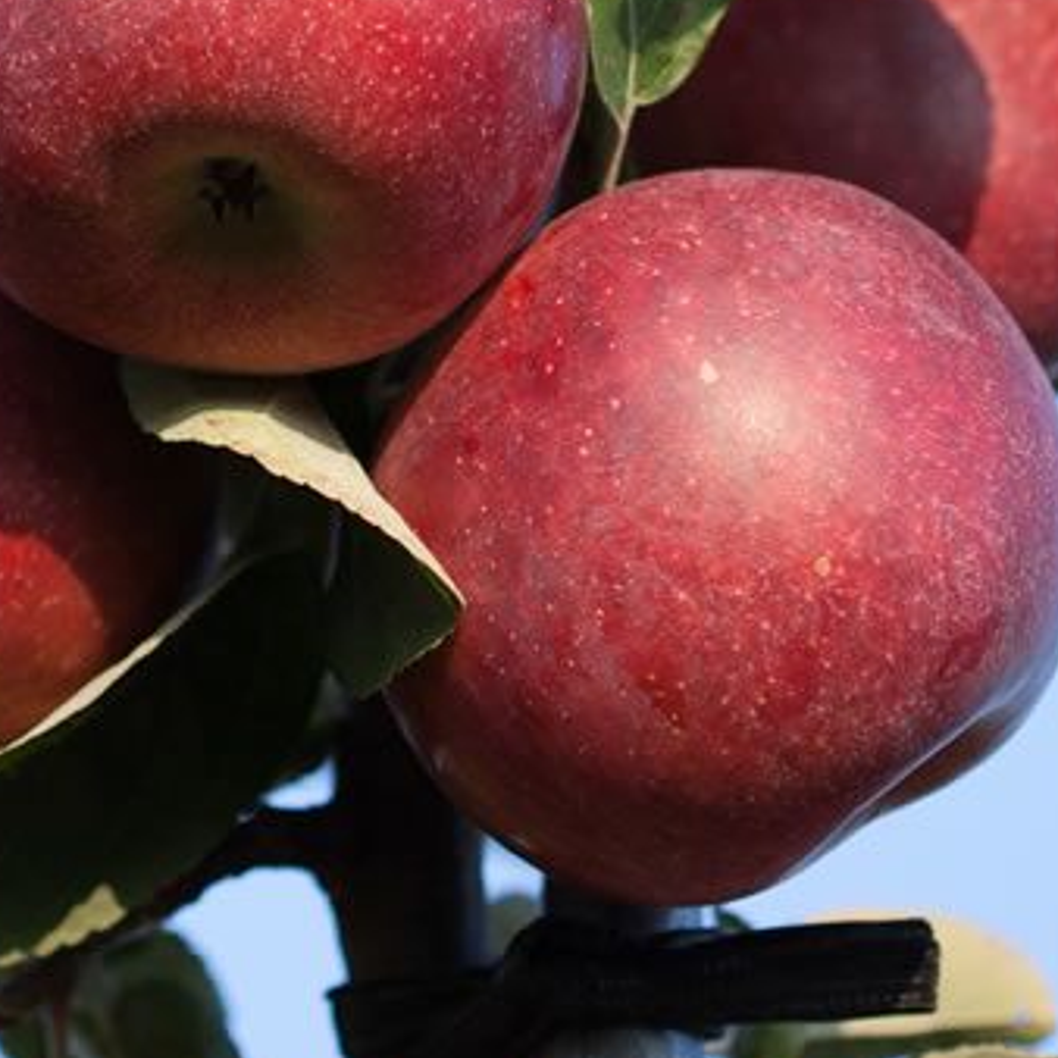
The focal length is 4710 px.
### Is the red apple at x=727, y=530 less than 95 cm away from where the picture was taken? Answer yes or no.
yes

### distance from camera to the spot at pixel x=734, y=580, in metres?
~0.479 m

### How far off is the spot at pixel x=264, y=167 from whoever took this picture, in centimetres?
~49.4 cm

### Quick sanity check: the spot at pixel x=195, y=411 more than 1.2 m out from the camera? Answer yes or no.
no

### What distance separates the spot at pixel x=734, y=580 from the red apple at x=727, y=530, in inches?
~0.2 in

